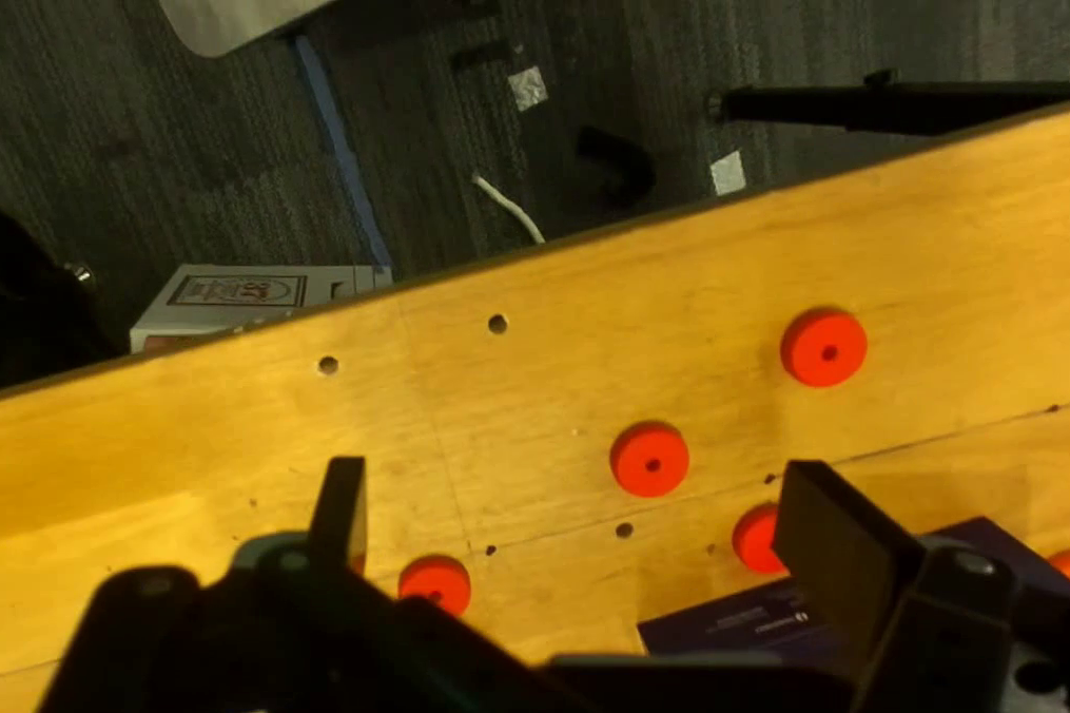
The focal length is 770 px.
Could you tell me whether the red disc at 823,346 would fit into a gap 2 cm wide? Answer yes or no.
No
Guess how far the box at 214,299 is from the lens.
103.6 cm
